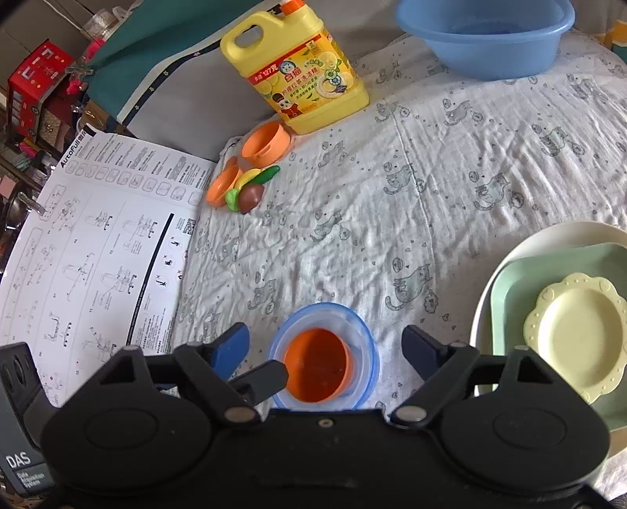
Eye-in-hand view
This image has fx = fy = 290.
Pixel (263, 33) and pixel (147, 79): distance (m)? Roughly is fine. 0.41 metres
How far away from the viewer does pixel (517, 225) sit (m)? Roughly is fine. 0.22 metres
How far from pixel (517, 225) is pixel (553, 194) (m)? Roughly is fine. 0.05 metres
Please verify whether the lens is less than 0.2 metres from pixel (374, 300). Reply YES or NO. NO
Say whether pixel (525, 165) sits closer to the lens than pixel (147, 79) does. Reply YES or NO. YES
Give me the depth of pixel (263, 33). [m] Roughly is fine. 0.32 metres
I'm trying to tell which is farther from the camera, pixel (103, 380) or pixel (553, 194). Pixel (553, 194)
